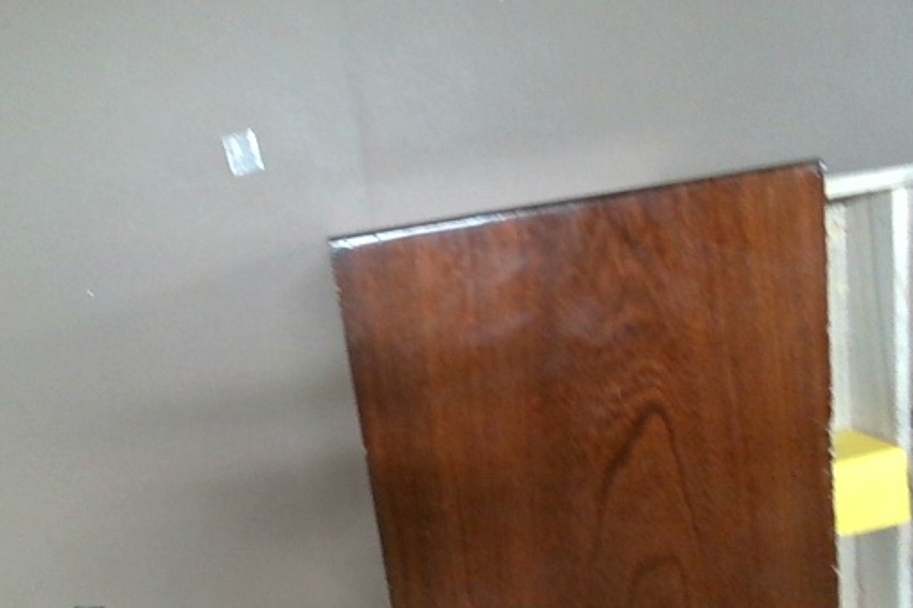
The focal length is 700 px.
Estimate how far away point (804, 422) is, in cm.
37.7
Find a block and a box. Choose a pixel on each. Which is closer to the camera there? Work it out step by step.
Block: pixel (869, 483), depth ≈ 42.8 cm
Box: pixel (603, 465), depth ≈ 37.8 cm
Compare the depths: 37.8 < 42.8
Closer: box
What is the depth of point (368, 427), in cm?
37.0
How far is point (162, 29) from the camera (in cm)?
52.4
